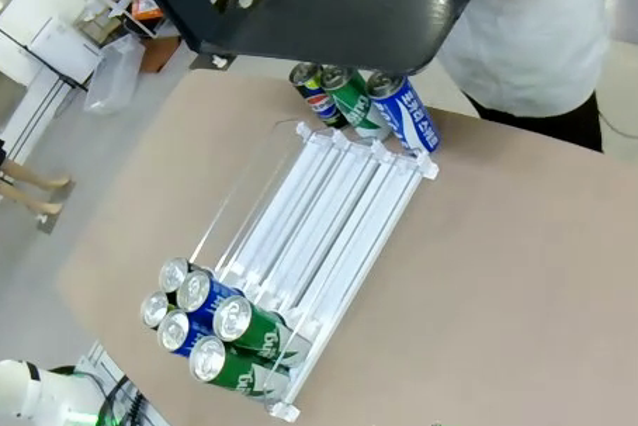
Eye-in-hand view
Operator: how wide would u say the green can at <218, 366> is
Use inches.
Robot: Roughly 1.7 in.
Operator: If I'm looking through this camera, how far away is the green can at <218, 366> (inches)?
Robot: Depth: 21.1 in.
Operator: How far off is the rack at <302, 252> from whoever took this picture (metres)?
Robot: Close to 0.712 m.
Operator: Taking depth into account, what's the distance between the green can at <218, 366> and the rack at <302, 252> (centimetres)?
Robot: Close to 23.7 cm.
